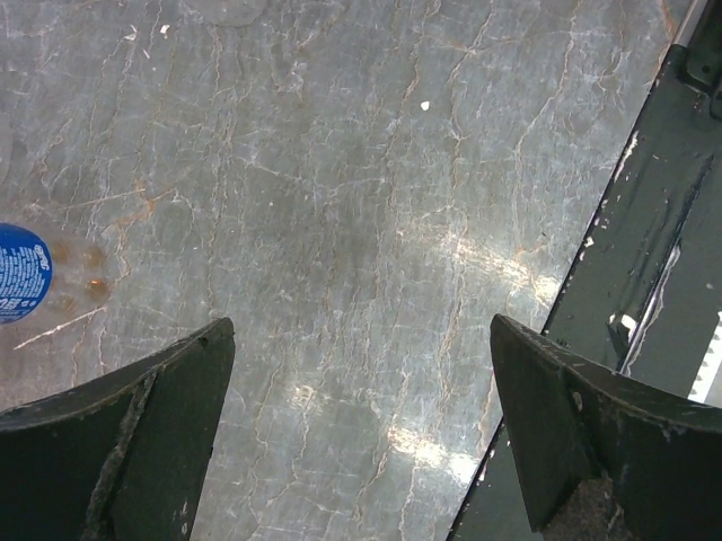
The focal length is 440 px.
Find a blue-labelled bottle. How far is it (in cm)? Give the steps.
Position in the image: (73, 284)
Opposite edges: (54, 232), (54, 325)
Apparent span = 325 - 232 = 93 px
True span: about 6.6 cm
Depth = focal length * true span / apparent span = 440 * 6.6 / 93 = 31.2 cm
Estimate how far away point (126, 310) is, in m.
0.313
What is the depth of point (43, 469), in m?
0.060
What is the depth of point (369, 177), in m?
0.326
